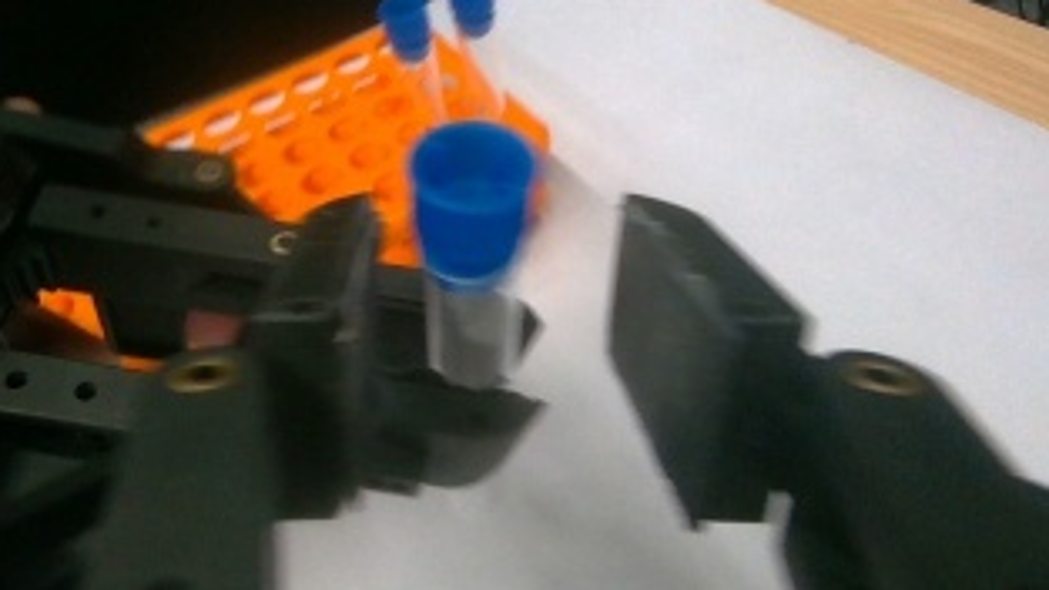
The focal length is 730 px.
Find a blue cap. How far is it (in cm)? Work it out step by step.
Pixel: (470, 159)
Edge pixels: (417, 202), (527, 202)
Size in the image = 527 − 417 = 110 px
Actual size ≈ 1.3 cm
Depth = focal length × actual size / size in the image = 730 × 1.3 / 110 = 8.6 cm
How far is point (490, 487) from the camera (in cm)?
24.4
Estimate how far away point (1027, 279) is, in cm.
26.1
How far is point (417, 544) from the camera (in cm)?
23.5
